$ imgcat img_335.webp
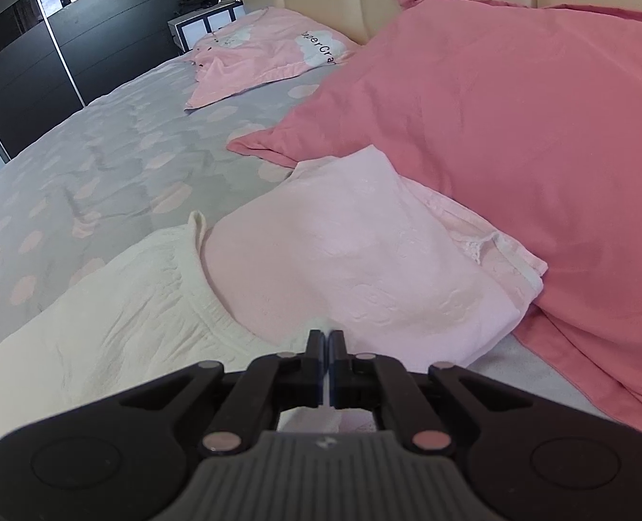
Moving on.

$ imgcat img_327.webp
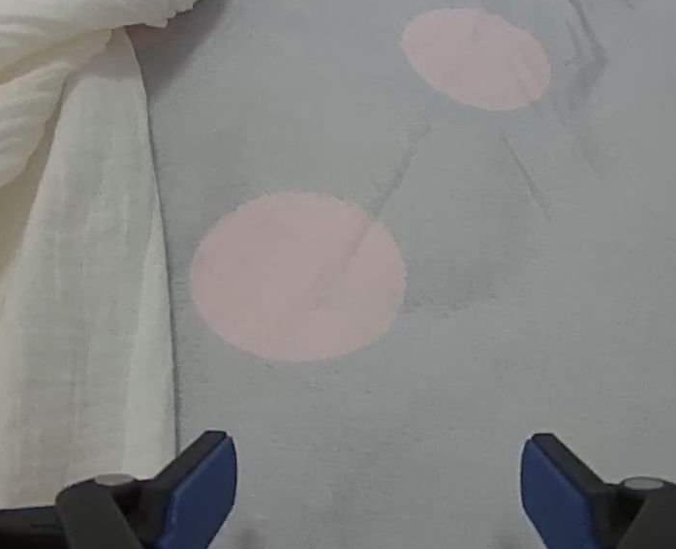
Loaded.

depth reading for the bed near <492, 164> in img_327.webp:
0.286 meters
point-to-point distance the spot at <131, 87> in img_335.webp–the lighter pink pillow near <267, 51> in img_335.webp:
0.687 meters
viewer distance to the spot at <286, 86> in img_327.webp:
0.307 meters
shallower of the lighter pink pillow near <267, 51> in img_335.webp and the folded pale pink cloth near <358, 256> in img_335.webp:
the folded pale pink cloth
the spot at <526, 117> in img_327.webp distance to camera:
0.304 meters
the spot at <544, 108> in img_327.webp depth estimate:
0.308 meters
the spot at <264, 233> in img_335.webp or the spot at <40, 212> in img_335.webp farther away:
the spot at <40, 212> in img_335.webp
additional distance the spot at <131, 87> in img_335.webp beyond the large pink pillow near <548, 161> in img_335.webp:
0.870 meters
